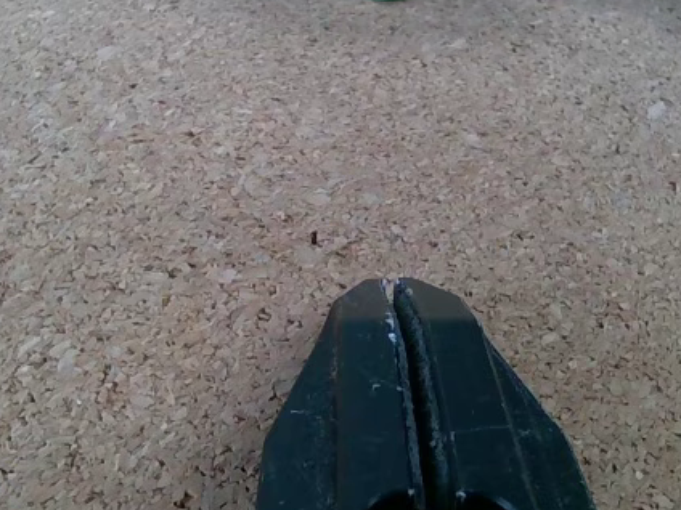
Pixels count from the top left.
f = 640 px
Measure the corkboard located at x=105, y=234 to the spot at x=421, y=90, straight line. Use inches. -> 3.1
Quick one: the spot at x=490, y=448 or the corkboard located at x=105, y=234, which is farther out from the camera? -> corkboard located at x=105, y=234
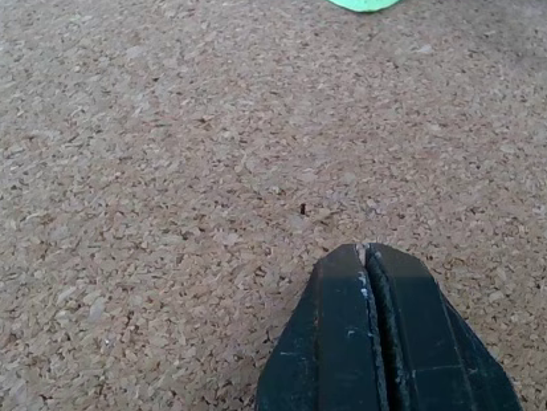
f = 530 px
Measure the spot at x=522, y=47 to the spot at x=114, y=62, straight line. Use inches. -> 4.9
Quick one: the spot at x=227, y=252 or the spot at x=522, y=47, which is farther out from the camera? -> spot at x=522, y=47
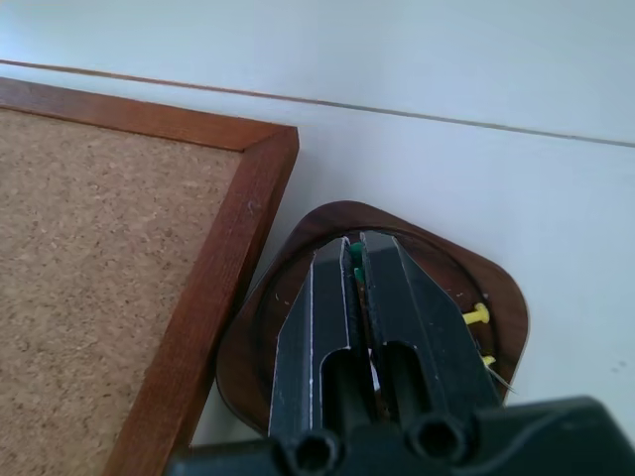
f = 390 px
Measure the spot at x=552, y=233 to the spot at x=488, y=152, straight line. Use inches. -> 1.7
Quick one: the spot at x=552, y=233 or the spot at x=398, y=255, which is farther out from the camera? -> spot at x=552, y=233
